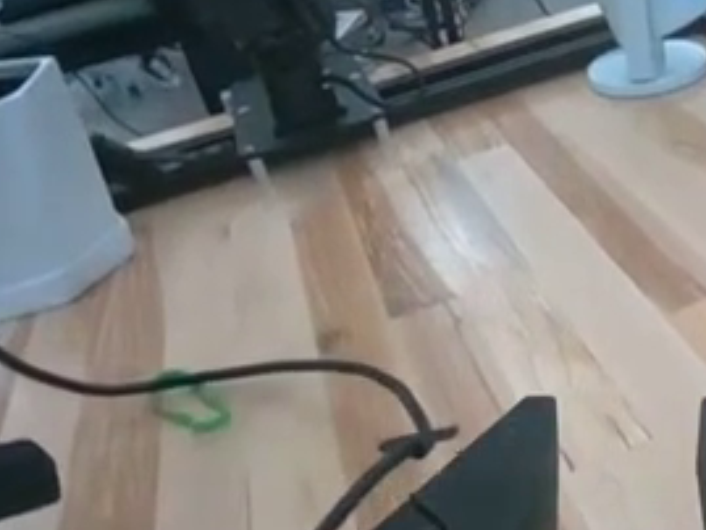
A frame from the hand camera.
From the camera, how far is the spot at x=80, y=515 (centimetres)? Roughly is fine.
44 centimetres, roughly.
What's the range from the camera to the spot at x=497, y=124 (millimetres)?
The spot at x=497, y=124 sits about 693 millimetres away.
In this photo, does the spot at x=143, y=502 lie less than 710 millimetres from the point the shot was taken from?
Yes
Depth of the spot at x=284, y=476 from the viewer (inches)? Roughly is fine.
Close to 16 inches.
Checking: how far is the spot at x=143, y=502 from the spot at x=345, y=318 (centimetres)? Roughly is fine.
Estimated: 15 centimetres.
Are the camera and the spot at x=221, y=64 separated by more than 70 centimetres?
Yes
